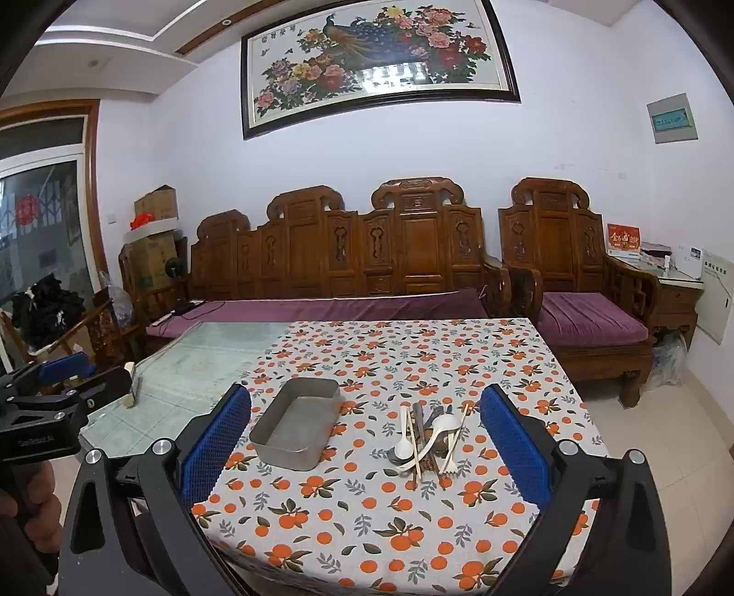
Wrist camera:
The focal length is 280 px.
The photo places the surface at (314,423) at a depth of 524 millimetres.
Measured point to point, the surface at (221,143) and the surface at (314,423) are 2086 millimetres apart.
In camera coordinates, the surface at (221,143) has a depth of 1644 millimetres.
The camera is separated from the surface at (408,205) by 1501 millimetres.
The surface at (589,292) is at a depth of 1247 millimetres.
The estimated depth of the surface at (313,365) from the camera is 745 millimetres.
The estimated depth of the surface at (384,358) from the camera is 739 millimetres.
